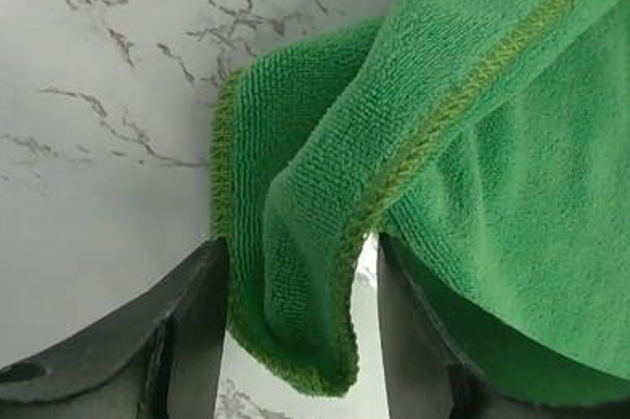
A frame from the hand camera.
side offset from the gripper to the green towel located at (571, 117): Right: 8.5 centimetres
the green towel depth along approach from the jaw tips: 5.8 centimetres
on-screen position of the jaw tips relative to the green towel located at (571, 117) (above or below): Below
